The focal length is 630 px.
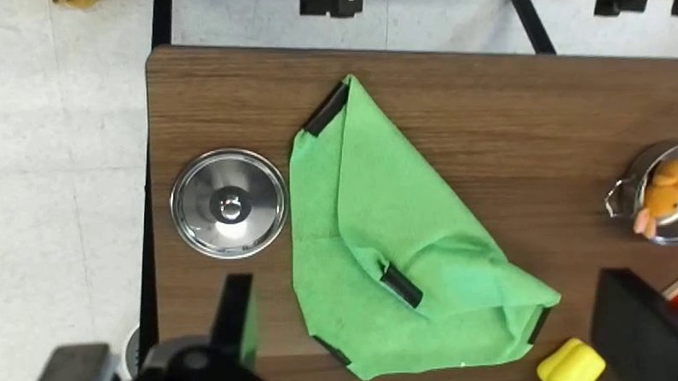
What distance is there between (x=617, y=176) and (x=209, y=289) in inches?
15.53

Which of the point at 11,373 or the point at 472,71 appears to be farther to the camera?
the point at 11,373

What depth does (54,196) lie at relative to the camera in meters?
1.223

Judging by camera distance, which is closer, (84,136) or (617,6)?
(617,6)

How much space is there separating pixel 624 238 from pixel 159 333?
45.8 centimetres

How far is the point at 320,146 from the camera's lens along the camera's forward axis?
0.528 metres

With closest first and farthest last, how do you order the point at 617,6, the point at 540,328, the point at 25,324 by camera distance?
the point at 617,6
the point at 540,328
the point at 25,324

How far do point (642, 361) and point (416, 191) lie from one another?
16.14 inches

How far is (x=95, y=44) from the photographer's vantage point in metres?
1.145

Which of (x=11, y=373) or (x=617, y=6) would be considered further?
(x=11, y=373)

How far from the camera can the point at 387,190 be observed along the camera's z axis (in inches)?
21.62

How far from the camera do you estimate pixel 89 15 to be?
1127mm

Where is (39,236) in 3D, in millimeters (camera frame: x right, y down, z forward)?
(-603, 93, 1242)

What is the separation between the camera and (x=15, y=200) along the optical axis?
1210 mm

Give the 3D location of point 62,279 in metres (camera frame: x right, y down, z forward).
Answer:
(-0.576, 0.187, 1.282)

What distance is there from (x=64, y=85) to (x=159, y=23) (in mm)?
250

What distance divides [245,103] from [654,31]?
3.501 ft

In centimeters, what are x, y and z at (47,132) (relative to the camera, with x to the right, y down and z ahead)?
(-55.3, -10.9, 118.1)

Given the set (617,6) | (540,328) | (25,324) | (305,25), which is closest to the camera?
(617,6)

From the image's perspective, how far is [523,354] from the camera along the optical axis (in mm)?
619

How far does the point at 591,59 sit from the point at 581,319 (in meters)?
0.265

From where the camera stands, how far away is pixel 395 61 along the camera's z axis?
52.3 cm

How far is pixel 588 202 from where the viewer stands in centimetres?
60.1
